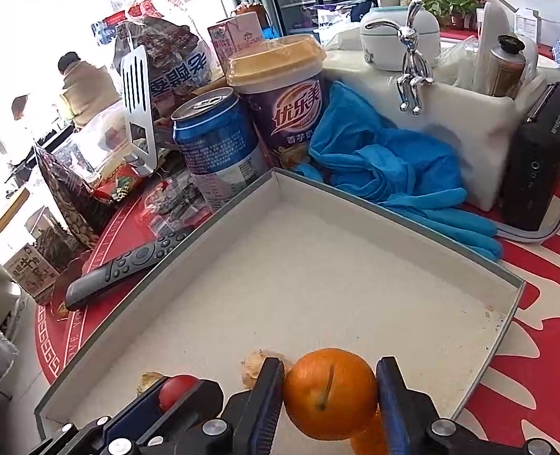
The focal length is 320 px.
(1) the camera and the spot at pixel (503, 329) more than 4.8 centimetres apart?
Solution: Yes.
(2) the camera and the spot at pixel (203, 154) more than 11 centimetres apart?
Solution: Yes.
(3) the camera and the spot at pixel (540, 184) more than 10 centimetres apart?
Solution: Yes.
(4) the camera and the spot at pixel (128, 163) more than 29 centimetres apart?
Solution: Yes.
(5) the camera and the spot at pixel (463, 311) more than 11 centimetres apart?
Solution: Yes.
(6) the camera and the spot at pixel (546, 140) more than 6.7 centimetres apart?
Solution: Yes.
